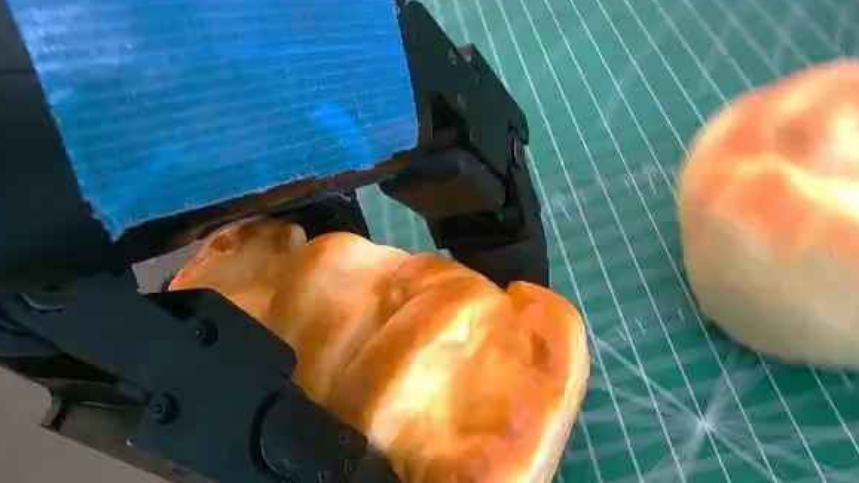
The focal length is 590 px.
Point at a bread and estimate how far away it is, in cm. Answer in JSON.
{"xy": [795, 176], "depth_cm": 12.2}
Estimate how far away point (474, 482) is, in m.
0.114
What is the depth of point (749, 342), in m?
0.147
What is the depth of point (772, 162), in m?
0.126
